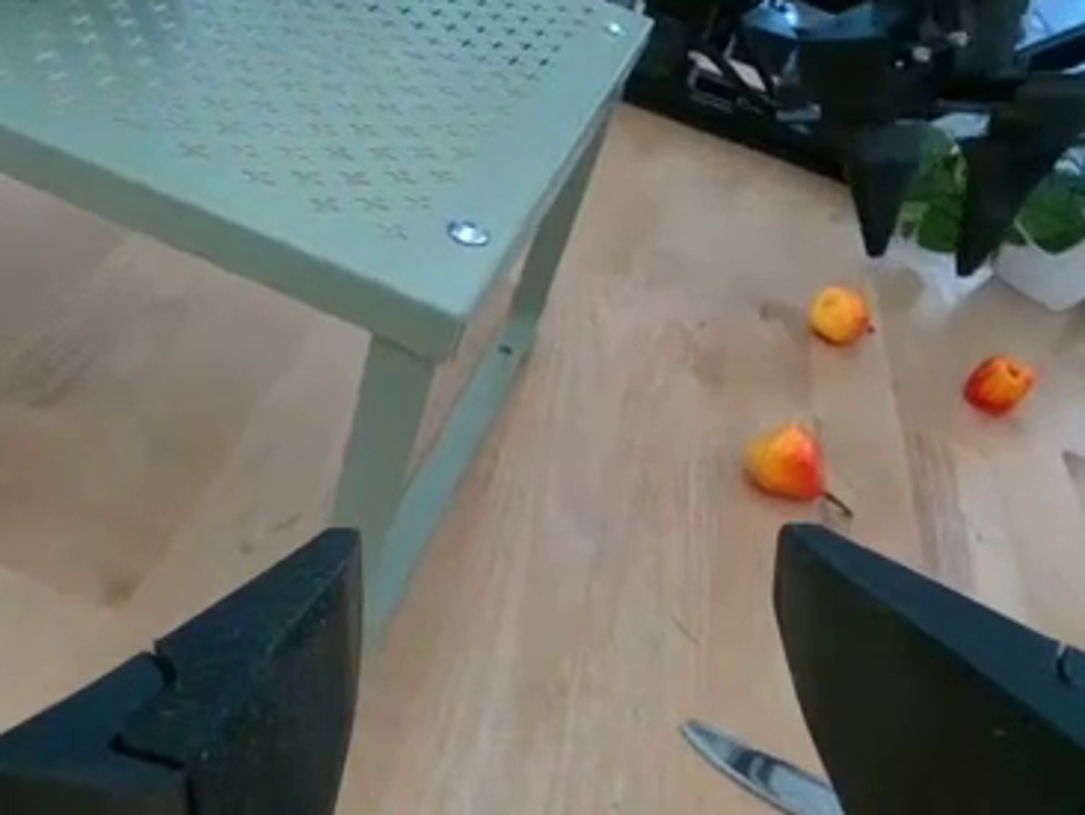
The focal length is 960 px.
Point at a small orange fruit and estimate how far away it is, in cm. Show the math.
Position in the image: (781, 454)
Opposite edges: (745, 462), (819, 462)
Size in pixels = 819 − 745 = 74 px
Real size ≈ 3.0 cm
Depth = focal length × real size ÷ size in pixels = 960 × 3.0 ÷ 74 = 38.9 cm
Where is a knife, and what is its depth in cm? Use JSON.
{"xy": [787, 786], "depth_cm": 30.4}
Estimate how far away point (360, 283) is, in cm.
18.9
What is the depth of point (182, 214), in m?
0.19
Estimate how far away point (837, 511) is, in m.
0.41
